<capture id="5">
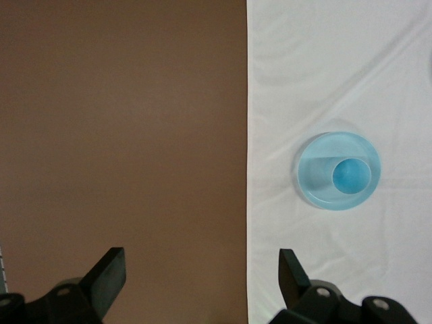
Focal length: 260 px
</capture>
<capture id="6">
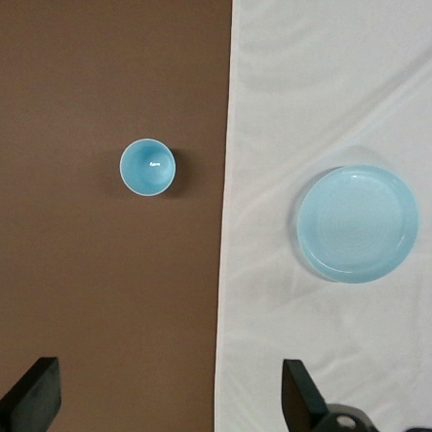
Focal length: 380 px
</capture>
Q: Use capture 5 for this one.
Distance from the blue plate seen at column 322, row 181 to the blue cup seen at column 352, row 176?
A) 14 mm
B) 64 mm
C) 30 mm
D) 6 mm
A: B
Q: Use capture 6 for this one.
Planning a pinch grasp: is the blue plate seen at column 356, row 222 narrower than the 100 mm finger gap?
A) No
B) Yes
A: A
